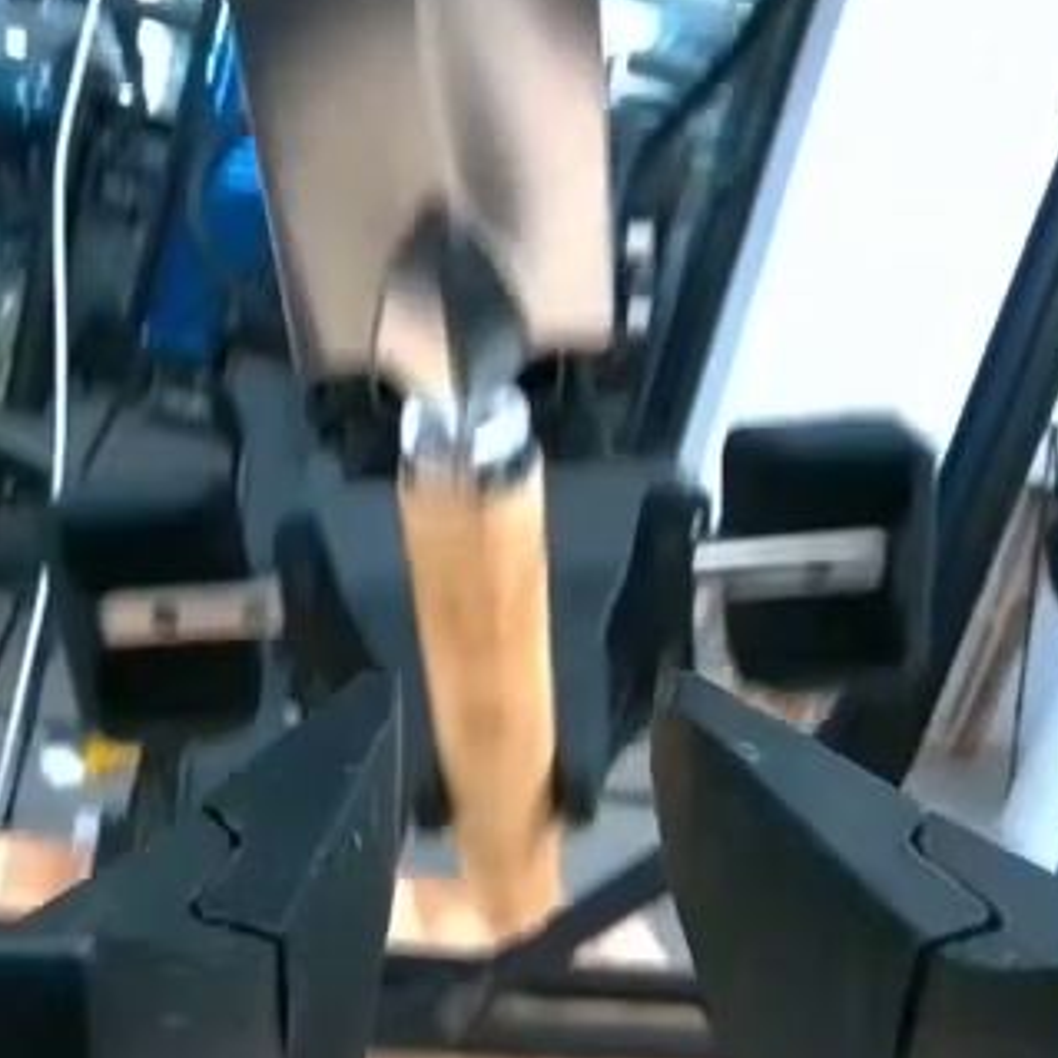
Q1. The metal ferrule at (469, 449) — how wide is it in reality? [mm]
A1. I'd say 10 mm.

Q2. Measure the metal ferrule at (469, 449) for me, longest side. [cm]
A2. Around 1.5 cm long.

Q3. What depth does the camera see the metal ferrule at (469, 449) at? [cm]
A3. Estimated at 12.5 cm.

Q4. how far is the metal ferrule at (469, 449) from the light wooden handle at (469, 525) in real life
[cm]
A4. They're about 0.9 cm apart.

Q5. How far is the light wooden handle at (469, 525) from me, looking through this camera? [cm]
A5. 12.8 cm or so.

